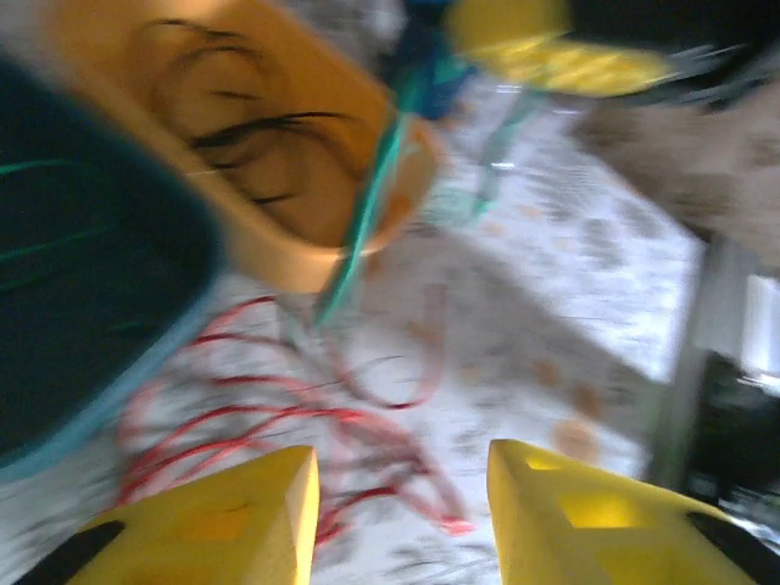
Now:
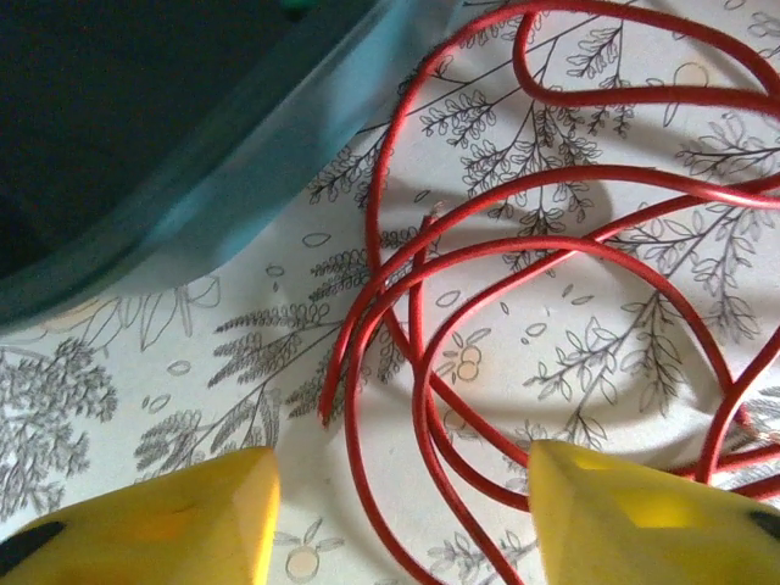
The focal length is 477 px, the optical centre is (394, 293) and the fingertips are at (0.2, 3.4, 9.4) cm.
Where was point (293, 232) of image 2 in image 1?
[73, 463]
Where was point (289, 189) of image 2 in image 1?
[86, 435]
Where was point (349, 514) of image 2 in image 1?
out of view
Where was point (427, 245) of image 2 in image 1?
[157, 454]
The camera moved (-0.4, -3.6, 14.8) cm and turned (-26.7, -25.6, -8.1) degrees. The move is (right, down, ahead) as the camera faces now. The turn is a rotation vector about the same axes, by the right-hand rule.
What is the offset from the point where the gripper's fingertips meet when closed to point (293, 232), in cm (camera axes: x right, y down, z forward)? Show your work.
Same point in image 1: (73, 463)
Lens distortion: too large to triangulate
Depth by eye ≈ 12.2 cm
Right of the camera = (x − centre x) × depth ÷ focal length = (293 − 394) × 12.2 ÷ 477 = -2.6 cm
Down from the camera = (y − centre y) × depth ÷ focal length = (232 − 293) × 12.2 ÷ 477 = -1.6 cm
Offset = (right, down, depth) − fingertips = (-2.6, -1.6, 12.2) − (0.2, 3.4, 9.4) = (-2.8, -5.0, 2.8) cm
Is that point where the fingertips would close? no
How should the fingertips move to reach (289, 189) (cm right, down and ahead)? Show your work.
Same point in image 1: (86, 435)
Lens distortion: too large to triangulate
Depth by eye ≈ 10.3 cm
Right of the camera = (x − centre x) × depth ÷ focal length = (289 − 394) × 10.3 ÷ 477 = -2.3 cm
Down from the camera = (y − centre y) × depth ÷ focal length = (189 − 293) × 10.3 ÷ 477 = -2.2 cm
Offset = (right, down, depth) − fingertips = (-2.3, -2.2, 10.3) − (0.2, 3.4, 9.4) = (-2.5, -5.6, 0.9) cm
Is that point where the fingertips would close? no
